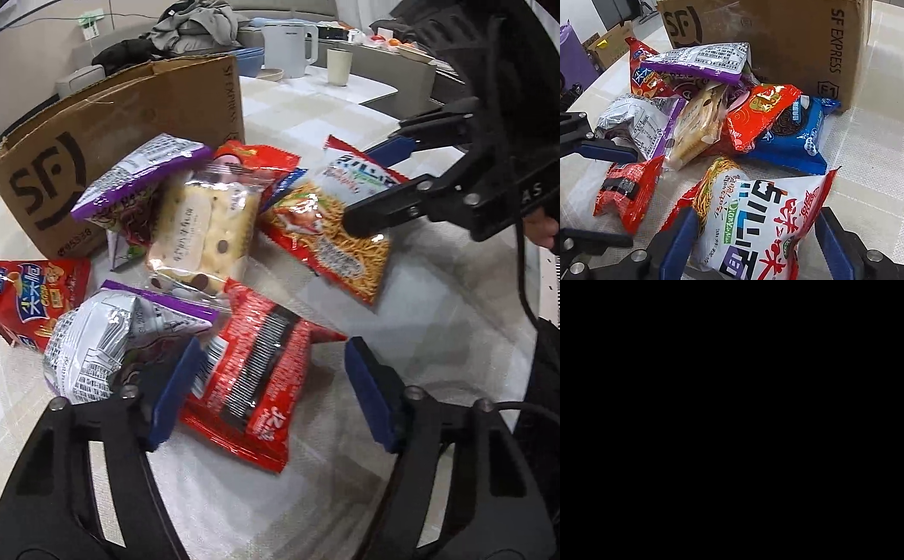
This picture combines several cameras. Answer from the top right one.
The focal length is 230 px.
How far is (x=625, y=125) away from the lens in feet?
0.65

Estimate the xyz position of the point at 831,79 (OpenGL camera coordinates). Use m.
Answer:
(0.083, 0.052, -0.175)

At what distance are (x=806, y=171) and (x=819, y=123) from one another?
4.2 cm

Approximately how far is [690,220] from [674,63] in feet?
0.42

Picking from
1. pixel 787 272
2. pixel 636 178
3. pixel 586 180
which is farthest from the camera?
pixel 586 180

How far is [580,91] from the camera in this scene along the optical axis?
912mm

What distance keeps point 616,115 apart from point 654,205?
0.09m

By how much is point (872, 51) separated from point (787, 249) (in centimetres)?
29.8

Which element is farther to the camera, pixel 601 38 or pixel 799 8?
pixel 601 38

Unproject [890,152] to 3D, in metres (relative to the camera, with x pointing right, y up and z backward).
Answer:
(0.139, -0.009, -0.166)

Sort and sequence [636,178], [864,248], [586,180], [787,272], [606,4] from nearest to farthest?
[864,248] < [787,272] < [636,178] < [586,180] < [606,4]

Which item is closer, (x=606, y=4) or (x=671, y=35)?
(x=671, y=35)

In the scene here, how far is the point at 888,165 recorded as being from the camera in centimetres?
15.9

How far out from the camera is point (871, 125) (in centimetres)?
18.7

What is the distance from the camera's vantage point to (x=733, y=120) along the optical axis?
0.524 ft

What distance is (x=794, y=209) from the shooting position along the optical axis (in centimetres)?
9.8

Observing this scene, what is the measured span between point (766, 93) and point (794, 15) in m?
0.07

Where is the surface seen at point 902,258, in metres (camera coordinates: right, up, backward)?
(0.120, -0.084, -0.112)

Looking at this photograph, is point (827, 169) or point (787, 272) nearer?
point (787, 272)

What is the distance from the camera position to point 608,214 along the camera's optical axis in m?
0.20

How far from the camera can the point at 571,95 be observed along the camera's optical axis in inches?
35.58

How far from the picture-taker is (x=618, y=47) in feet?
4.92

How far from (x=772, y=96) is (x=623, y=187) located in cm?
13.3
